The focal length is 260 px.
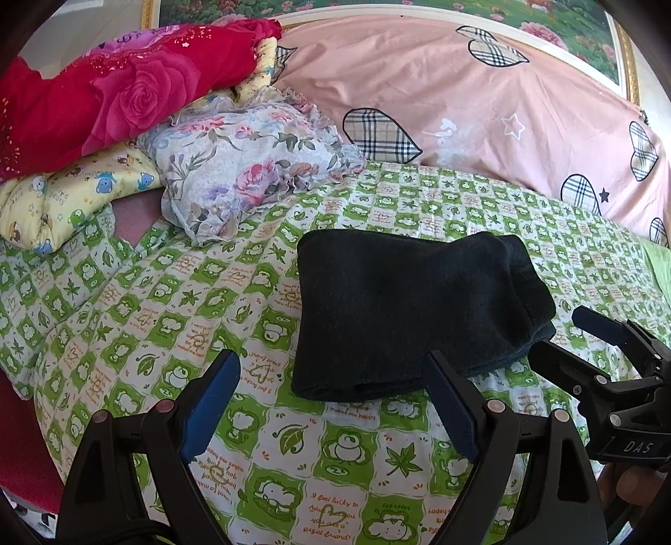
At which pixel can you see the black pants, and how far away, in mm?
(403, 310), 176 mm

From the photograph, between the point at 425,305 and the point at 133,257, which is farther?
the point at 133,257

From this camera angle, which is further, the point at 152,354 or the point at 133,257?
the point at 133,257

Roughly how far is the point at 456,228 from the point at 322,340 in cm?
31.5

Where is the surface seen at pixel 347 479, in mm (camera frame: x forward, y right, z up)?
(132, 11, -129)

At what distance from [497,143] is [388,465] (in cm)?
59.5

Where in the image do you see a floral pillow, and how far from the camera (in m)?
(247, 168), 0.374 m

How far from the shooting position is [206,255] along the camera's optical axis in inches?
12.17

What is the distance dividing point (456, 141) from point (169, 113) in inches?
21.34

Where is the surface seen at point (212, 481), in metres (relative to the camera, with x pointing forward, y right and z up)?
(0.121, -0.079, -0.135)

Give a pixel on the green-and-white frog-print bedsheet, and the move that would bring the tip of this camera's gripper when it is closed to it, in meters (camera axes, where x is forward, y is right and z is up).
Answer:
(168, 302), offset (0.116, -0.179, 0.012)

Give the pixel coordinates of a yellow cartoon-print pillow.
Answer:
[71, 196]

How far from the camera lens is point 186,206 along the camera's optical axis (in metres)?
0.33

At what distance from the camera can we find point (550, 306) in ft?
0.52

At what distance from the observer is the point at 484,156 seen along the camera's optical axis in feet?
1.43

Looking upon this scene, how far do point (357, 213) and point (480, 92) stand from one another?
0.39 metres

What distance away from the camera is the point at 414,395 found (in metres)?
0.18

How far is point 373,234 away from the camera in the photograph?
9.20 inches

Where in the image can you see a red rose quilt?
(117, 95)

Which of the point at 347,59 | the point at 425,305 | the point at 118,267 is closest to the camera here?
the point at 425,305

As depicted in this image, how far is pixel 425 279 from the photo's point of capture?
0.20 m

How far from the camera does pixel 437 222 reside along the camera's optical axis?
1.235 ft
